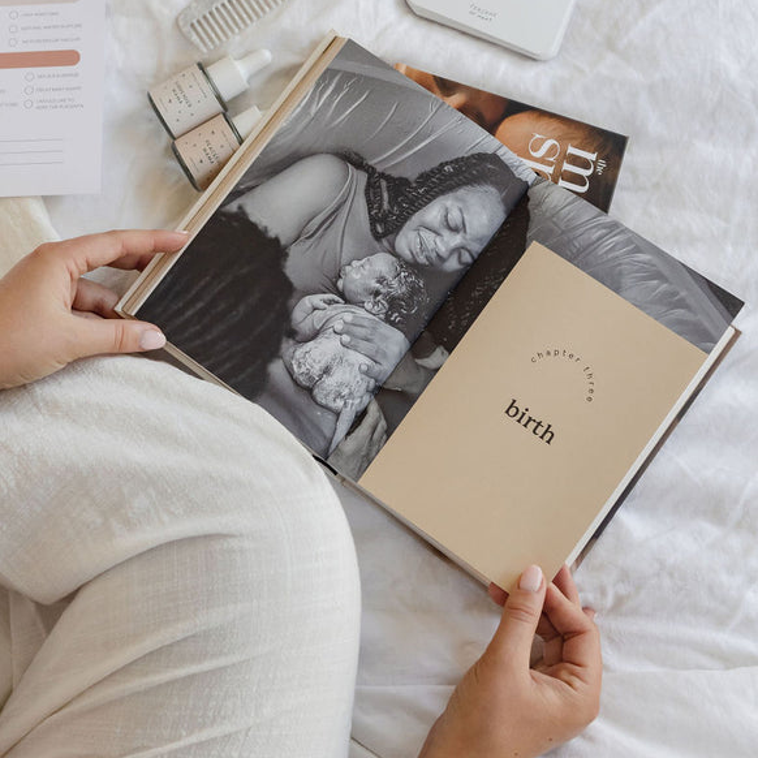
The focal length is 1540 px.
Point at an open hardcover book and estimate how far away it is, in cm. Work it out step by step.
Pixel: (436, 314)
Edge pixels: (220, 173), (647, 455)
Apparent size = √((647 - 220)² + (455 - 173)²) = 512 px
Real size ≈ 32.0 cm
Depth = focal length × real size / apparent size = 1540 × 32.0 / 512 = 96.2 cm
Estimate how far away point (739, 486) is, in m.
0.96
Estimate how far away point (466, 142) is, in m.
0.99
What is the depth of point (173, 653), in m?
0.86
